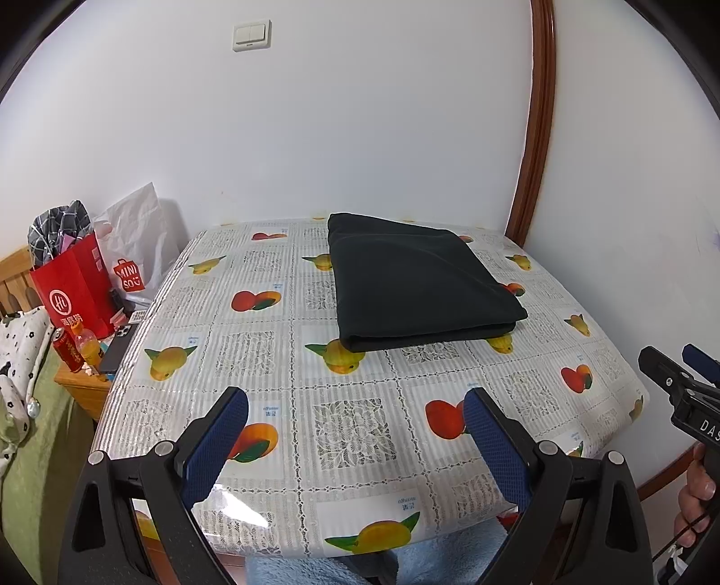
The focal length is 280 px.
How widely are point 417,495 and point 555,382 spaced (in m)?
0.277

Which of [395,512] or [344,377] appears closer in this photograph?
[395,512]

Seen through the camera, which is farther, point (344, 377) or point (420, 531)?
point (344, 377)

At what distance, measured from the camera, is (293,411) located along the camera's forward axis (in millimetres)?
283

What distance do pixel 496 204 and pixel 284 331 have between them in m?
0.748

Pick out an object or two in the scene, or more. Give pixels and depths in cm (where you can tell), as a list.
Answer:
- folded dark garment (416,281)
- worktop (351,428): 27.4 cm

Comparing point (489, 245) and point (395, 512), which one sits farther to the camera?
point (489, 245)

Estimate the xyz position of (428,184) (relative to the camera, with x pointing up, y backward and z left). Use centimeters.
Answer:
(34.4, -69.5, -20.5)

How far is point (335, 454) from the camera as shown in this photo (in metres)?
0.248

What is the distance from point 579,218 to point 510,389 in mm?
589

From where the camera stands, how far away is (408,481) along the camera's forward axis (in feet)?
0.735

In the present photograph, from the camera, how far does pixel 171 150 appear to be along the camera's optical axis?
0.509 metres

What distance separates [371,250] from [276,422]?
0.346 m

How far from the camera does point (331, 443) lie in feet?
0.845

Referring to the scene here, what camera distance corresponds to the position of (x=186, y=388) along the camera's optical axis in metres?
0.289

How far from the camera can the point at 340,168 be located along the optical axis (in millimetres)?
643

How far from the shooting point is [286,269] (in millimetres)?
515

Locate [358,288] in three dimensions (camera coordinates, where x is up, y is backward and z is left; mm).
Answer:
(31, -419, -6)
